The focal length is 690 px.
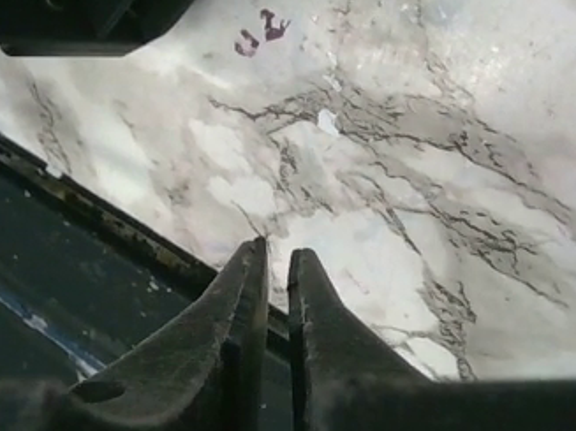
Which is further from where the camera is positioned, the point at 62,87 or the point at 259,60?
the point at 62,87

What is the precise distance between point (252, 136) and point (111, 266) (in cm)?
9.8

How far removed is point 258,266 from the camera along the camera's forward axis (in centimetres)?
14.0

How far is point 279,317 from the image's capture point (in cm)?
25.1

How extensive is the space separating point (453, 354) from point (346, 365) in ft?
0.457

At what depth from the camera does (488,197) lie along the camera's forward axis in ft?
0.629

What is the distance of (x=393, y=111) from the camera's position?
198 mm

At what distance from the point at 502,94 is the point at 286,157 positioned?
73mm

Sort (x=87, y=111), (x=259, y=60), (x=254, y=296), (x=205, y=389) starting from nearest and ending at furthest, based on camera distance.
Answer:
(x=205, y=389), (x=254, y=296), (x=259, y=60), (x=87, y=111)

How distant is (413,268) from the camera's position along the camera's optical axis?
0.212 metres

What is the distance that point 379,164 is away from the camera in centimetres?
20.6

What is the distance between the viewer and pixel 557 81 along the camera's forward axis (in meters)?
0.171

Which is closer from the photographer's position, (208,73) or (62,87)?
(208,73)

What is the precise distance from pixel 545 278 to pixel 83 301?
19.7cm

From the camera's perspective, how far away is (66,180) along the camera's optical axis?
0.942 ft

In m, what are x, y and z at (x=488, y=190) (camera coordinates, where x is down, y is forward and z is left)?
(-0.007, 0.191, -0.056)

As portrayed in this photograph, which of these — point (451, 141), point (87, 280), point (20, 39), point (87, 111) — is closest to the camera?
point (20, 39)

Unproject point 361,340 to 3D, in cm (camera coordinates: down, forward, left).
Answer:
(1.7, 9.4, -1.0)

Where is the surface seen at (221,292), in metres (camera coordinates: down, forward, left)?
(0.013, 0.116, 0.011)

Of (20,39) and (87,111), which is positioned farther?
(87,111)

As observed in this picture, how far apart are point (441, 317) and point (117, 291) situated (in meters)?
0.142

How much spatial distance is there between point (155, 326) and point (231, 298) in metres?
0.181

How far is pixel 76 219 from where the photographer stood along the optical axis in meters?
0.292
